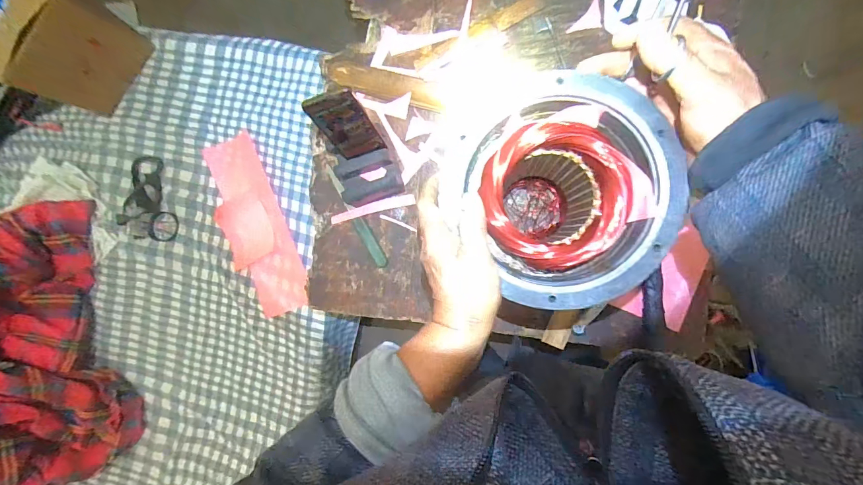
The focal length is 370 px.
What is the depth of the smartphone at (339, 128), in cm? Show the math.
Edges: (321, 93), (366, 153)
True size parallel to the image plane ≈ 12.0 cm
Apparent size = √((366 − 321)² + (153 − 93)²) = 75 px
Distance = focal length × true size / apparent size = 370 × 12.0 / 75 = 59.2 cm
